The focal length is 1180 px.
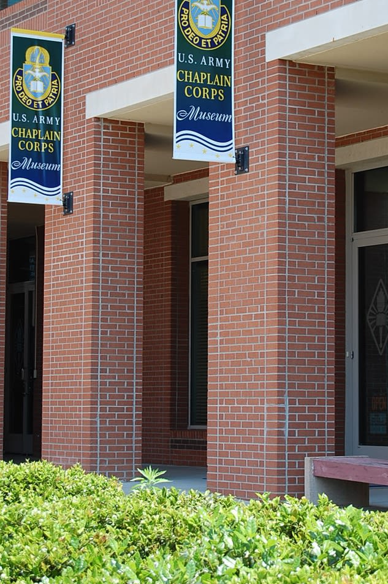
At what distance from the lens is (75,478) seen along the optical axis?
870 centimetres

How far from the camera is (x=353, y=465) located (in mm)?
9382

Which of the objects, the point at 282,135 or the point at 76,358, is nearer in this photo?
the point at 282,135

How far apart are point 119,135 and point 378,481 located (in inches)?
229

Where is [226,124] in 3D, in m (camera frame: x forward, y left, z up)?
(10.46, -0.29, 1.49)

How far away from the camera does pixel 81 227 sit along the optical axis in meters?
13.2

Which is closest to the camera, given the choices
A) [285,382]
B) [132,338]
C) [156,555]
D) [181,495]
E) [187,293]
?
[156,555]

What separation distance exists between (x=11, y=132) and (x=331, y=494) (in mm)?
5957

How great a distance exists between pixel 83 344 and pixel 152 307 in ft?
14.9

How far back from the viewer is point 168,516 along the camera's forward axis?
6.44 meters

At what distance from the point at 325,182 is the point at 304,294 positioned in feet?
3.42

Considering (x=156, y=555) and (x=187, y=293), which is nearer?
(x=156, y=555)

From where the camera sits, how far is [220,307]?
11.0 m

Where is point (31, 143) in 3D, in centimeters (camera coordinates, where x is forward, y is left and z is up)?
(1349, 185, 170)

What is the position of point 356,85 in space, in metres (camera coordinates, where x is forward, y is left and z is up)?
(11.41, -1.57, 2.00)

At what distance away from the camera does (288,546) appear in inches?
204

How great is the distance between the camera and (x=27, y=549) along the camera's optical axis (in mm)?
5852

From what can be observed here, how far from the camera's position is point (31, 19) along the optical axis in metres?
14.7

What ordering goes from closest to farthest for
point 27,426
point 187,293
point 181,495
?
point 181,495 < point 187,293 < point 27,426

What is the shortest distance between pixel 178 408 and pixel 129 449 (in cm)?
408

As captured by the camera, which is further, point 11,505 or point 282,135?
point 282,135

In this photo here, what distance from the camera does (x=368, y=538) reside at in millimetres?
5229

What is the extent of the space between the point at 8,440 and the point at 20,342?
1.94 metres
